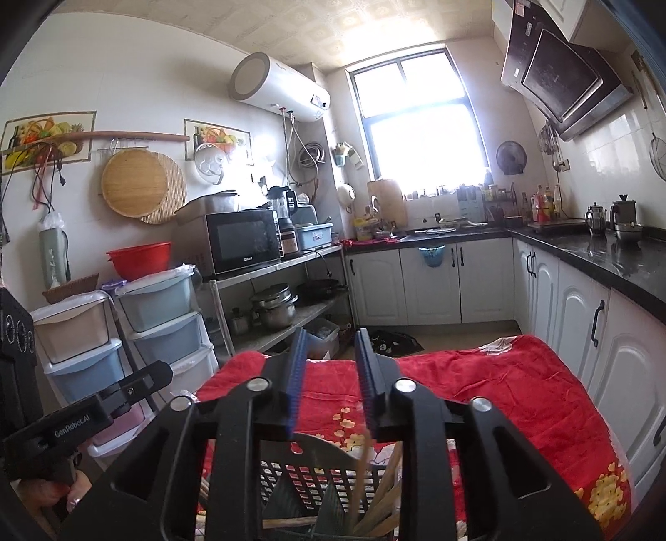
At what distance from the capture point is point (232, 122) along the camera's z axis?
148.8 centimetres

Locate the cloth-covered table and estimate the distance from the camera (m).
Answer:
(499, 387), 0.342 m

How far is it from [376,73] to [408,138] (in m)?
0.886

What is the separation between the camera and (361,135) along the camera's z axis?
87.59 inches

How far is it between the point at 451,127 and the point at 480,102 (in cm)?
40.2

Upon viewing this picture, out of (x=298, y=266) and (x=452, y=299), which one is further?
(x=298, y=266)

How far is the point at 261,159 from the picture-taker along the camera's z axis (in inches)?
68.38

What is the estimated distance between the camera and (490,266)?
146.2 cm

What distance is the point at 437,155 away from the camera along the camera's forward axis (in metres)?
2.018

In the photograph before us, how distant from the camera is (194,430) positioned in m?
0.061

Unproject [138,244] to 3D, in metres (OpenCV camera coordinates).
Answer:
(-0.907, -0.139, 0.953)

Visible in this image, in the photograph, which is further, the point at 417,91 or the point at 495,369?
the point at 417,91

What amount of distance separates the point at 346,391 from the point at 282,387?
0.428m

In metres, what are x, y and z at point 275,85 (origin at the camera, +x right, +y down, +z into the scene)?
(-0.377, -1.284, 1.365)

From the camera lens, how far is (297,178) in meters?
2.098

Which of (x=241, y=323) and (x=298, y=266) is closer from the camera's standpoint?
(x=241, y=323)

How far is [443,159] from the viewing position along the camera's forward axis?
78.64 inches

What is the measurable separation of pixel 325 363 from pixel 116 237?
1.061 m
